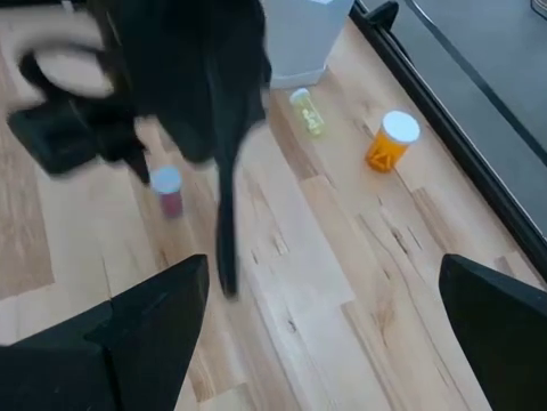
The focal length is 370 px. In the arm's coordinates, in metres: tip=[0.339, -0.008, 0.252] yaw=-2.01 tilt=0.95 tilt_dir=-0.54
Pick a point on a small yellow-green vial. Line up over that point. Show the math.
Small yellow-green vial: at (301, 102)
Going straight down, the gripper lands at: (263, 391)
Error right in the picture ≈ 0.032 m
Error up in the picture ≈ 0.342 m
Picture right, in the arm's axes = (cos(yaw), sin(yaw)) = (cos(-2.01), sin(-2.01)) = (-0.425, -0.905)
Picture up, in the arm's axes = (-sin(yaw), cos(yaw)) = (0.905, -0.425)
Move = error right × picture right + error up × picture up = 0.032 × (-0.425, -0.905) + 0.342 × (0.905, -0.425) = (0.296, -0.174) m
Goal = tip + move = (0.339, -0.008) + (0.296, -0.174) = (0.635, -0.182) m
Length of the move = √(0.296² + (-0.174)²) = 0.343 m
Lined up before the move (within 0.02 m)? 0.343 ≥ 0.02, so no
